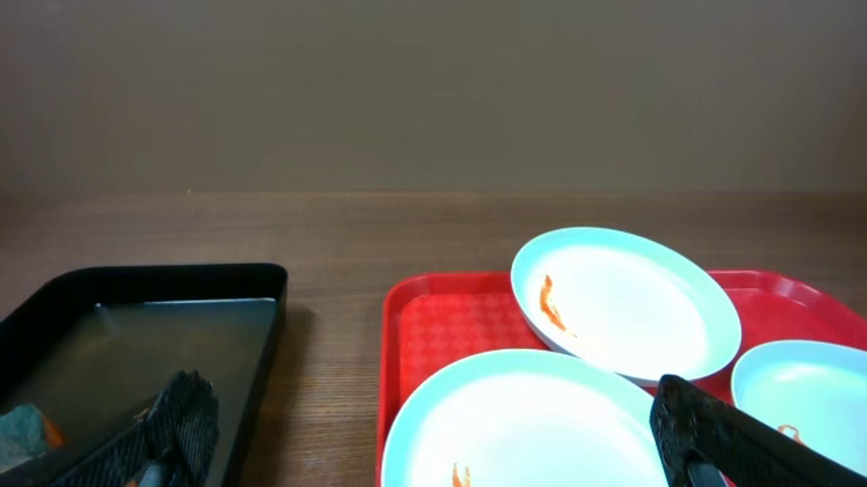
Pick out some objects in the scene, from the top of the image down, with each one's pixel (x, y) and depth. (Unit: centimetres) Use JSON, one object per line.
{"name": "white plate", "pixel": [631, 306], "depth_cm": 39.0}
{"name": "red tray", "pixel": [432, 321], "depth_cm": 37.3}
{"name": "black tray", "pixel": [90, 345], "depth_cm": 33.2}
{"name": "white plate", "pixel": [818, 390], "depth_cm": 31.8}
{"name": "white plate", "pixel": [510, 418], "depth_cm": 28.5}

